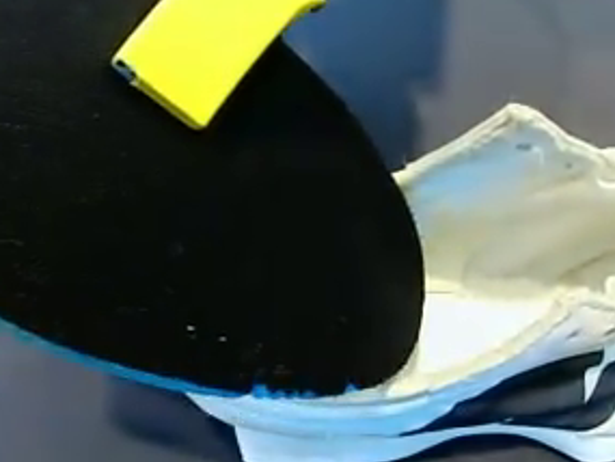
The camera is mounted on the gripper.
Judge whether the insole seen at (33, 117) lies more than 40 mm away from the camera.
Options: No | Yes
Yes

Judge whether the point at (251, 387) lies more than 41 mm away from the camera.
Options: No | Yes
Yes

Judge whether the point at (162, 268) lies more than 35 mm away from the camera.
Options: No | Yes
Yes

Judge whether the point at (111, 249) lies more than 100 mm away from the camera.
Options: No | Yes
No

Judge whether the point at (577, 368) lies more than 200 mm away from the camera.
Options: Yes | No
No

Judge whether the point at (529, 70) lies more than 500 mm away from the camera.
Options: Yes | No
No

